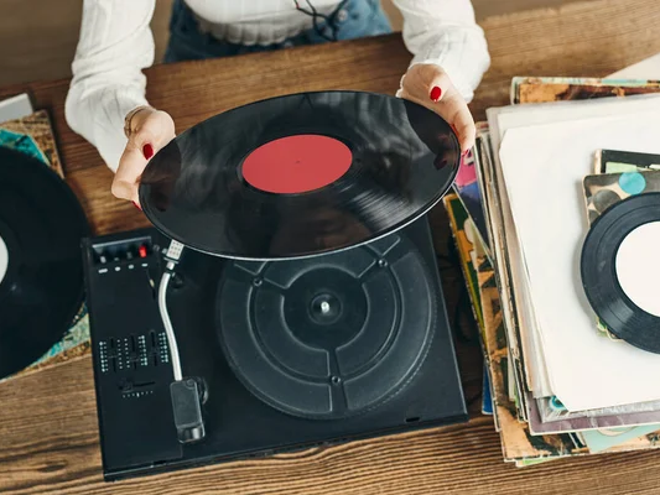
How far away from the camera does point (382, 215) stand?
0.61m

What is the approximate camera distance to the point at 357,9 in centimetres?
121

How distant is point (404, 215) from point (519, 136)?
34cm

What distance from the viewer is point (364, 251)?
87cm

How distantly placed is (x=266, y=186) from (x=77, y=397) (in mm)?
459

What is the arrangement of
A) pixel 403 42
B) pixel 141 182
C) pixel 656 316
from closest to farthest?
pixel 141 182 → pixel 656 316 → pixel 403 42

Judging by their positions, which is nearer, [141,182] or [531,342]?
[141,182]

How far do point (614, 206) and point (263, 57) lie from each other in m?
0.53

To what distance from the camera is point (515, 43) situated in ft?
3.35

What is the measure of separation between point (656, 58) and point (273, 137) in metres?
0.63

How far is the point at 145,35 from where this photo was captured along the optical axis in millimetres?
990

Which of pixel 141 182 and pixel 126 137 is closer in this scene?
pixel 141 182

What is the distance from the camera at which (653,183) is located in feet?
2.69

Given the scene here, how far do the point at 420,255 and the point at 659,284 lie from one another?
0.27 metres

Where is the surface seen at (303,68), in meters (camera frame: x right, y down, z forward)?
(-0.04, -0.26, 1.02)

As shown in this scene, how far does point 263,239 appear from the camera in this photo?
61cm

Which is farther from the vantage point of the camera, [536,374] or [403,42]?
[403,42]

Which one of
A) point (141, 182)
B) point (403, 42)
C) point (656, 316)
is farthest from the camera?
point (403, 42)

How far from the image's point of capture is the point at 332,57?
1021 mm

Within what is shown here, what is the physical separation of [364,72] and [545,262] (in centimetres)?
39

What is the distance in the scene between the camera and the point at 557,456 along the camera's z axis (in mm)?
858

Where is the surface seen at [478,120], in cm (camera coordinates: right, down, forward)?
(21, -18, 99)

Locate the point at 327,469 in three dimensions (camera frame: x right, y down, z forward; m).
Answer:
(0.00, 0.28, 0.90)
